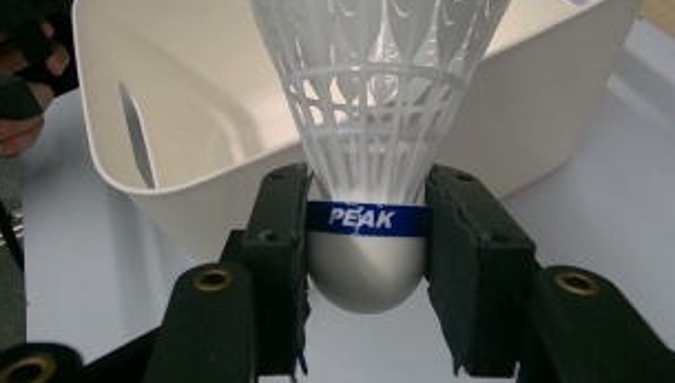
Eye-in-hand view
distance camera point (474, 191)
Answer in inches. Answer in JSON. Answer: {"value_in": 3.2}
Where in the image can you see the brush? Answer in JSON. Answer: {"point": null}
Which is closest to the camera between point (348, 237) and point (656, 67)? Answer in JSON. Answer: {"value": "point (348, 237)"}
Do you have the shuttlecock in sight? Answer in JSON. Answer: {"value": true}
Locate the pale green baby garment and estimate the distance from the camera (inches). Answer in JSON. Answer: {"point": null, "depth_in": null}
